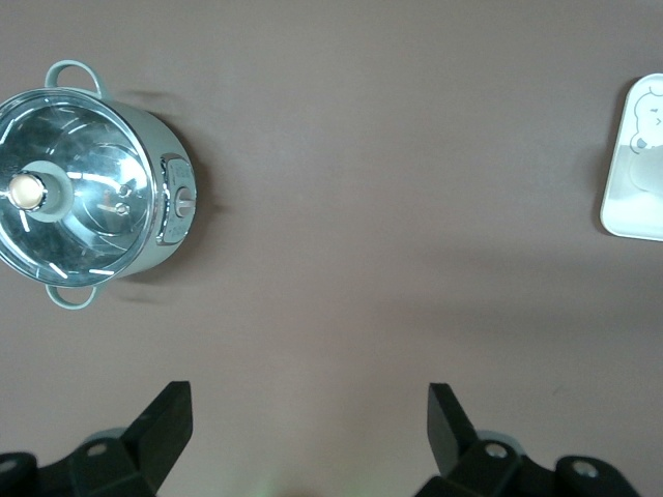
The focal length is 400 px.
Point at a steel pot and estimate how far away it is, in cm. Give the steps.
Location: (97, 185)
Edges: (13, 268), (143, 110)
Apparent size = √((143 − 13)² + (268 − 110)²) = 205 px
Real size ≈ 26.0 cm
Distance = focal length × real size ÷ apparent size = 400 × 26.0 ÷ 205 = 50.7 cm
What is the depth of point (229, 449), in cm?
67.6
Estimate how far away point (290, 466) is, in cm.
67.2
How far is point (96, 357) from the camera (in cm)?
66.6
